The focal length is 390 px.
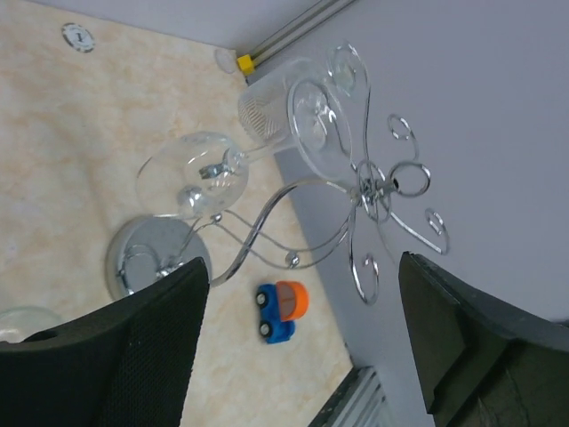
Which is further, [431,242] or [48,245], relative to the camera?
[431,242]

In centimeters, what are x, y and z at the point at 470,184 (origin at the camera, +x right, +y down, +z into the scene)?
(33.3, -5.2, 66.4)

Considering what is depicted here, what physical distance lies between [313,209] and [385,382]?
423mm

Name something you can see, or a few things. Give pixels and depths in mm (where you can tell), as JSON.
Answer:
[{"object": "rack", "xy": [374, 187], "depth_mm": 321}, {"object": "hanging glass", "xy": [190, 174]}]

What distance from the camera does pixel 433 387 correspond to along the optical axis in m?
0.108

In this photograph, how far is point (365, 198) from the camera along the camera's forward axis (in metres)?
0.324

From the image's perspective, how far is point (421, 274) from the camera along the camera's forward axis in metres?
0.117

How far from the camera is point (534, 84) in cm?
58.1

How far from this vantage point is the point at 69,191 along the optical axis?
45.7cm

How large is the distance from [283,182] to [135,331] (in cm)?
71.8

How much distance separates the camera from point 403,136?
713 millimetres

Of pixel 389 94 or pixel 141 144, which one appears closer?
pixel 141 144

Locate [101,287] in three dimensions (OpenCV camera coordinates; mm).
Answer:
(-209, 85, 453)

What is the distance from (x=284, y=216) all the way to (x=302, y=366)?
0.921 feet

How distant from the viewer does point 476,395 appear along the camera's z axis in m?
0.081

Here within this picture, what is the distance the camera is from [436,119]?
67.4cm

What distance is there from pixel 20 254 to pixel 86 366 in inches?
15.98
